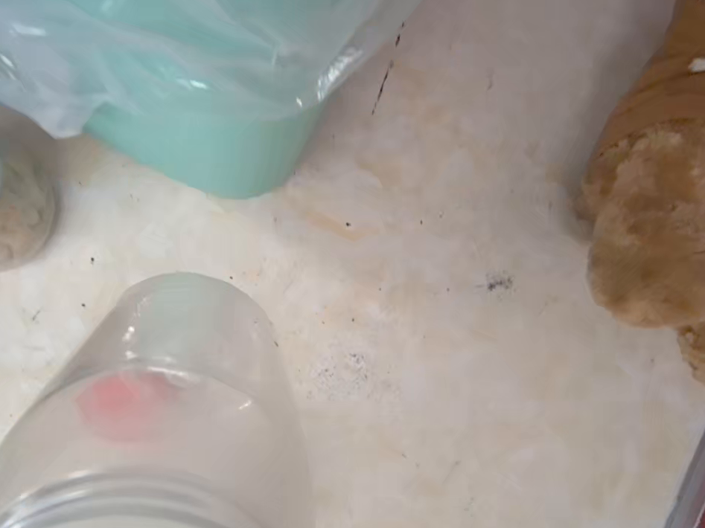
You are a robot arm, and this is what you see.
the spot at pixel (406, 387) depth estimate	0.378 m
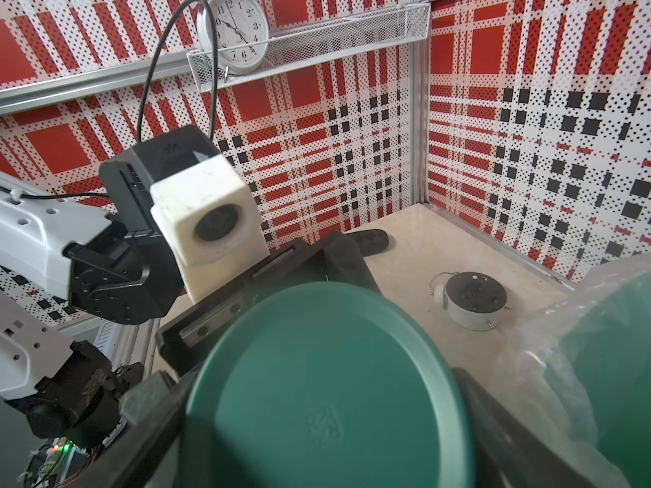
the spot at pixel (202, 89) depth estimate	0.456 m
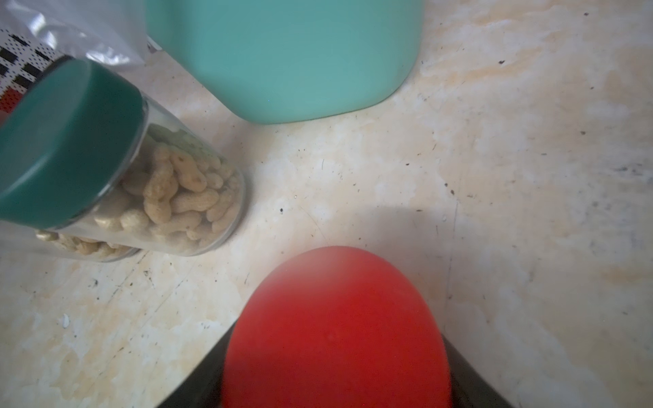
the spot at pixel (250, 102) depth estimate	0.184 m
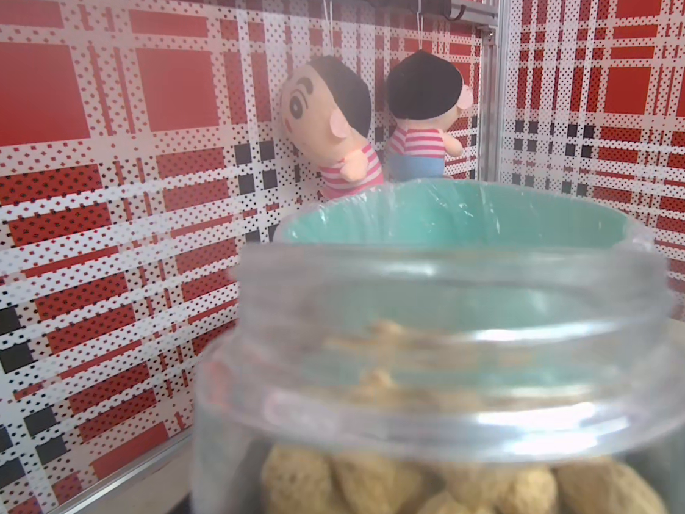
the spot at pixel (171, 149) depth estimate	0.474 m
